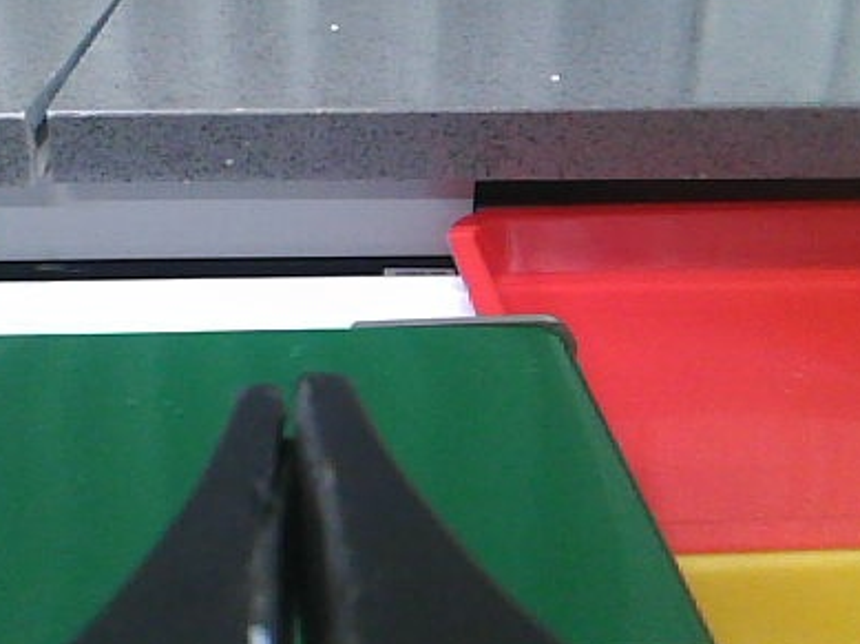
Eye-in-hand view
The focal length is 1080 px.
My fingers vs the red plastic tray at x=788, y=359: how far apart, left to right? In centimetres, please. Use signs: + is right. 22.0
How much farther forward along the gripper's pointing direction is the red plastic tray at x=788, y=359 than the fingertips? In centimetres, please. 31.9
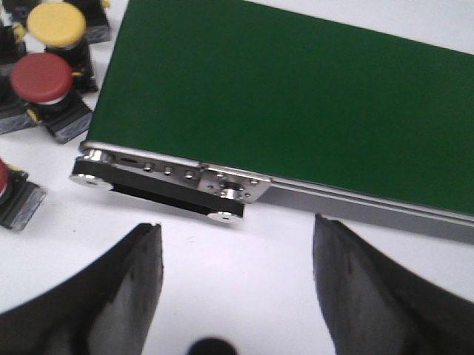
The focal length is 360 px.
My fingers vs the red button at x=41, y=75: how far apart, left to right? In centimetres, please. Count right as positive. -12.9
How much farther forward along the gripper's pointing direction is the yellow button at x=55, y=22 than the fingertips? In centimetres, please. 18.8
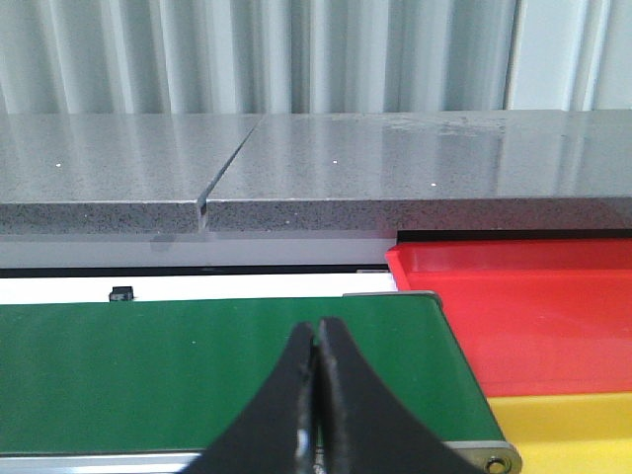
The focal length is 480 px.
My fingers vs the yellow tray at x=563, y=434: how far apart, left to right? In centimetres, please. Count right as positive. 16.4
How much farther forward along the gripper's pointing direction is the red plastic tray at x=538, y=310 than the fingertips? In centimetres, please. 31.9
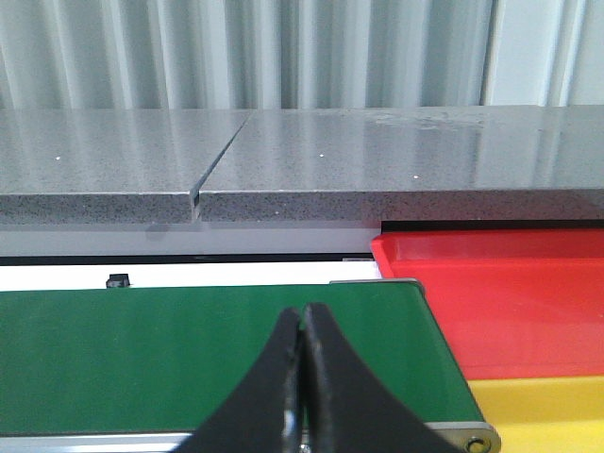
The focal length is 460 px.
My fingers vs the red plastic tray at x=514, y=296: how far apart, left to right? In centimetres, please. Count right as positive. 22.0
How much farther forward along the gripper's pointing direction is the yellow tray at x=550, y=414 than the fingertips? In centimetres, please. 15.4
